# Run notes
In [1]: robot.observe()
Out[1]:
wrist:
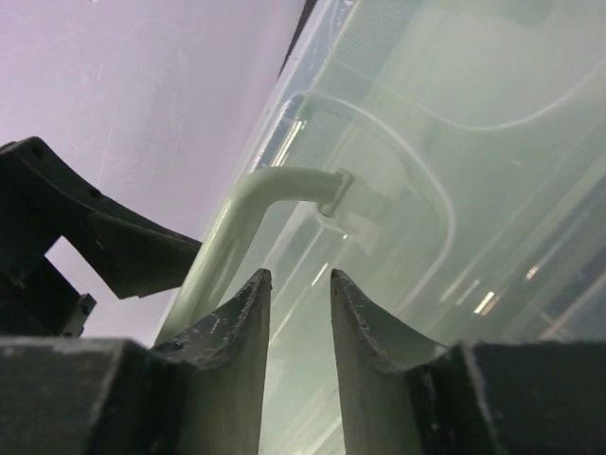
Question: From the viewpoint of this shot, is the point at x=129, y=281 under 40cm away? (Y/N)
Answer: Y

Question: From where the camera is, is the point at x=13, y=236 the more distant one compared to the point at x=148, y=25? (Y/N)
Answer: N

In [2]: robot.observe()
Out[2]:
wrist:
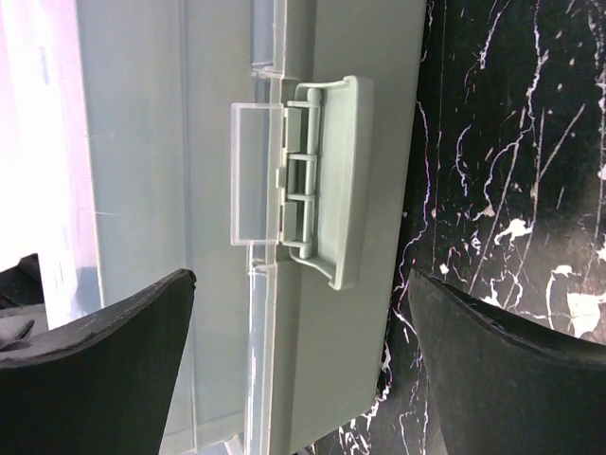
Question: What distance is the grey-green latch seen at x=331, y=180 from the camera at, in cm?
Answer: ~17.5cm

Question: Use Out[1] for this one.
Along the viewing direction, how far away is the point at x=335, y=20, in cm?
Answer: ~18.5cm

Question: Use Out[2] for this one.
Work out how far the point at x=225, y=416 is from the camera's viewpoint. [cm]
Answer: ~23.7cm

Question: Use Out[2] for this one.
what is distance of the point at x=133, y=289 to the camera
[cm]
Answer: ~19.1cm

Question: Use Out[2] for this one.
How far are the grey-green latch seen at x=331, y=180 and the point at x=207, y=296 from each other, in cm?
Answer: ~9.6cm

